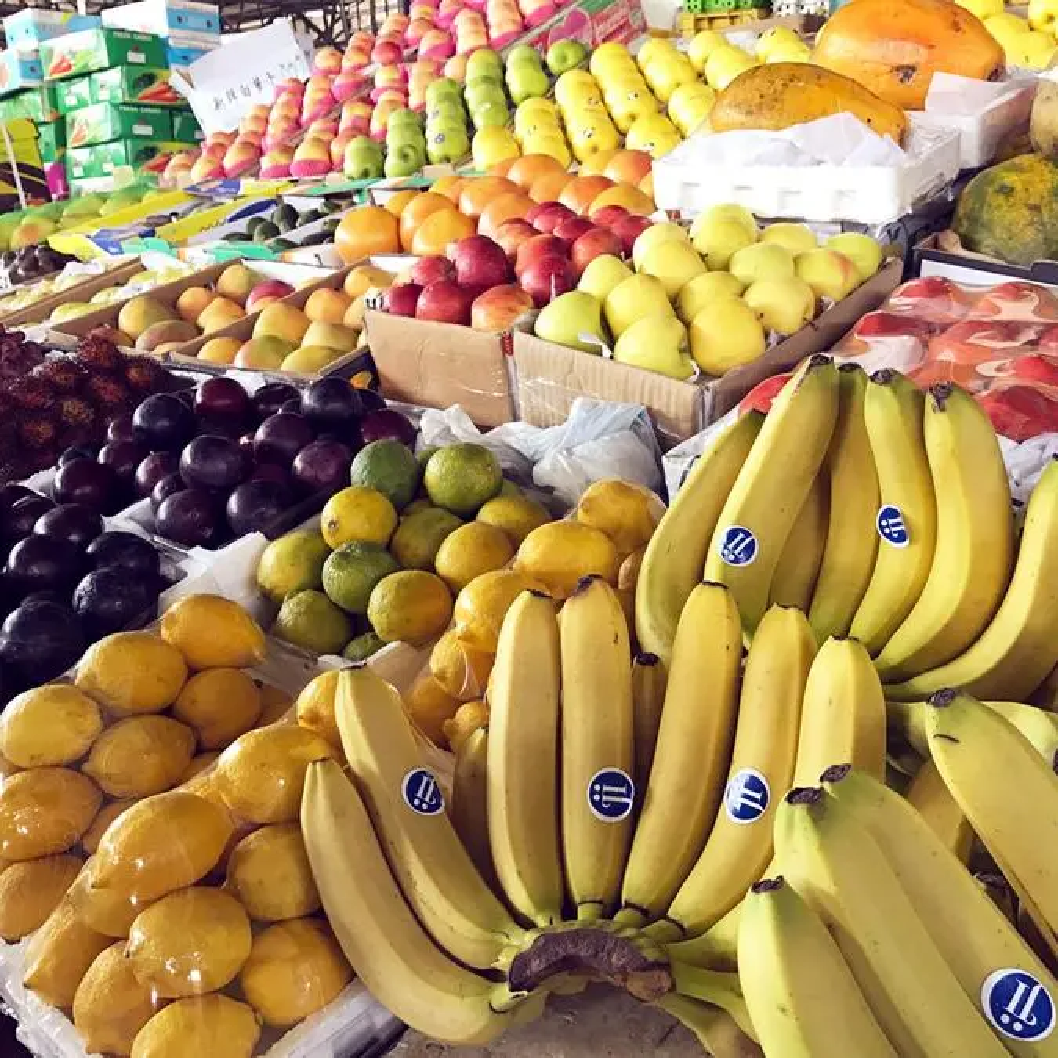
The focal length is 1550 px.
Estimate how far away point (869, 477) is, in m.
1.060
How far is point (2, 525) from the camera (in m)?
1.360
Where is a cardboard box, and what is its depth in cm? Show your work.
Pixel: (668, 394)
Endpoints: (518, 406), (897, 284)
Size in pixels = √((897 - 518)² + (406 - 284)²) = 398 px
Physical size ≈ 37.6 cm
Distance = focal length × physical size / size in pixels = 1550 × 37.6 / 398 = 146.4 cm
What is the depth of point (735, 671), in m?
0.981
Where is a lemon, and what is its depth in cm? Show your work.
Pixel: (162, 844)
Endpoints: (96, 875), (226, 814)
Size in pixels = √((226 - 96)² + (875 - 814)²) = 144 px
Physical size ≈ 9.1 cm
Distance = focal length × physical size / size in pixels = 1550 × 9.1 / 144 = 98.0 cm
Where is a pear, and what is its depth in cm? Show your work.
Pixel: (655, 347)
Endpoints: (621, 336), (693, 361)
Size in pixels = √((693 - 621)² + (361 - 336)²) = 76 px
Physical size ≈ 7.1 cm
Distance = focal length × physical size / size in pixels = 1550 × 7.1 / 76 = 144.8 cm
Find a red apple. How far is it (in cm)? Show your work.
Pixel: (499, 307)
Endpoints: (471, 320), (529, 295)
Size in pixels = √((529 - 471)² + (320 - 295)²) = 63 px
Physical size ≈ 6.4 cm
Distance = focal length × physical size / size in pixels = 1550 × 6.4 / 63 = 157.5 cm
